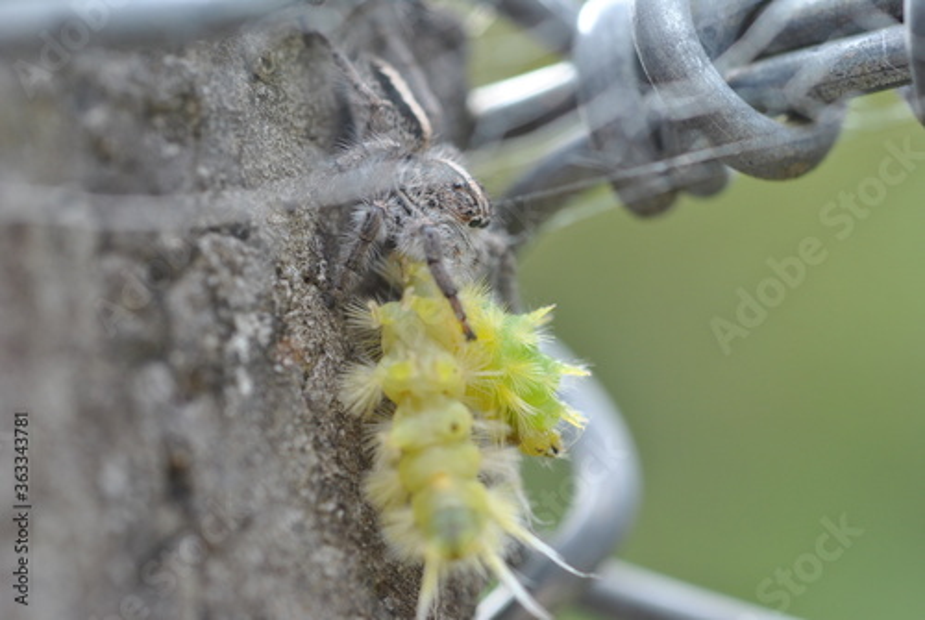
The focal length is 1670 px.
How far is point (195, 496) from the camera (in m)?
0.070
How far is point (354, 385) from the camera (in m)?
0.080
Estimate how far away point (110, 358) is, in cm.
6.7
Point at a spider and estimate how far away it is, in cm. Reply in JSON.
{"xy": [404, 186], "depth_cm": 8.7}
